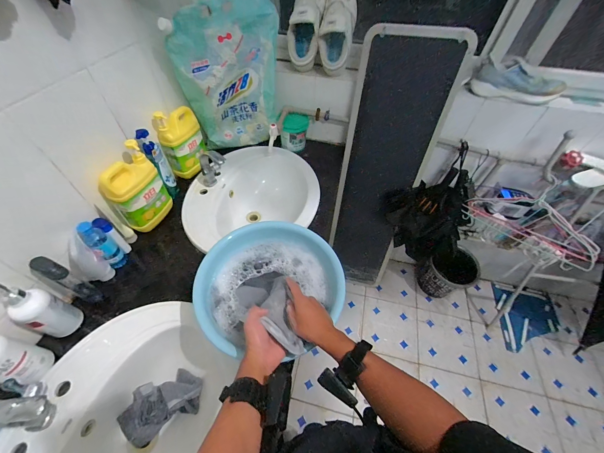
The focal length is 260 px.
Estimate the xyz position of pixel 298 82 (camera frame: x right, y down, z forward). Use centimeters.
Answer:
(-1.2, -55.6, 98.6)

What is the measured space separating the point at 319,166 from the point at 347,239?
0.507m

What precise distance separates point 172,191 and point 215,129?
0.293 m

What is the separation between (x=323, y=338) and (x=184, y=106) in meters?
0.821

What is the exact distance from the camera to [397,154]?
1.139 metres

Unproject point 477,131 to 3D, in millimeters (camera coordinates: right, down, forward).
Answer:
(692, -375, 1009)

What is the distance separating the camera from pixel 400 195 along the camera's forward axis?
120.4 centimetres

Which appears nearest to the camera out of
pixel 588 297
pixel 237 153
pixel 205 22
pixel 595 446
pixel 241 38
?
pixel 205 22

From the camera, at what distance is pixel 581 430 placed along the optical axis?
1113 millimetres

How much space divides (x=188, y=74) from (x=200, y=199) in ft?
1.272

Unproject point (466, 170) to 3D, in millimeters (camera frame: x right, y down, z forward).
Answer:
(660, -224, 1023)

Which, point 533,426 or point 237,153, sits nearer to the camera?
point 237,153

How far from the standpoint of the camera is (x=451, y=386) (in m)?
1.226

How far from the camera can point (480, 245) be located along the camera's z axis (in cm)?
141.5

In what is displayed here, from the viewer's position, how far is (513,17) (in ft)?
2.500

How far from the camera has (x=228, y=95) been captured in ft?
3.025

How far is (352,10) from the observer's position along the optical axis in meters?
0.817

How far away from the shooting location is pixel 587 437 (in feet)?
3.618

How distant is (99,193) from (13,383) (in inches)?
16.61

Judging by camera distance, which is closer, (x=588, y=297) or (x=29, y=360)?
(x=29, y=360)

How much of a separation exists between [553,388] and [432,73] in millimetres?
1526

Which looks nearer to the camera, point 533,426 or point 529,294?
point 533,426

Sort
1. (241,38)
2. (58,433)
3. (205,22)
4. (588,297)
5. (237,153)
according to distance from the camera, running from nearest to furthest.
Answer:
(58,433)
(205,22)
(241,38)
(237,153)
(588,297)
